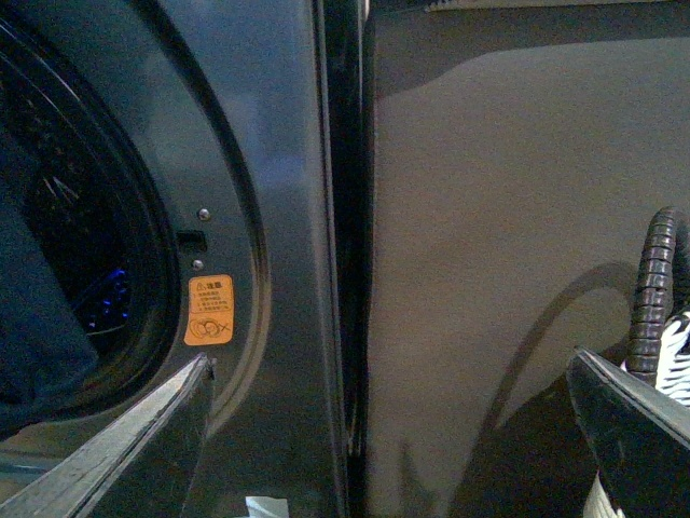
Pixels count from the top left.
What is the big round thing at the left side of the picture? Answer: The open door of a front-loading washer or dryer
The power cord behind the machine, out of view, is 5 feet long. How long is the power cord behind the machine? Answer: 5 feet
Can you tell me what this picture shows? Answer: A gripper's two jaws reach in from the bottom corners in front of a dark grey front-loading laundry machine with clothing in its round opening, next to a plain grey panel and a ribbed hose.
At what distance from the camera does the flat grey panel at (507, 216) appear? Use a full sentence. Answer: The image puts the flat grey panel at (507, 216) at a depth of 26.5 centimeters.
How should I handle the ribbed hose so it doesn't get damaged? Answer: Gently, without kinking or crushing it
